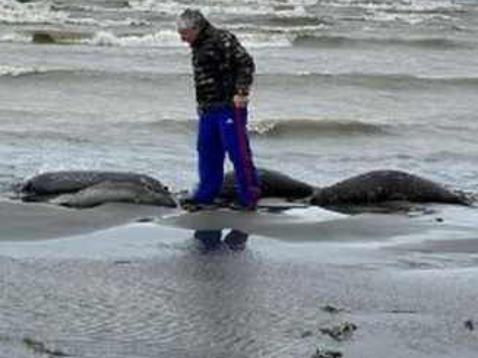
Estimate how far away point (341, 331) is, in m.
6.195
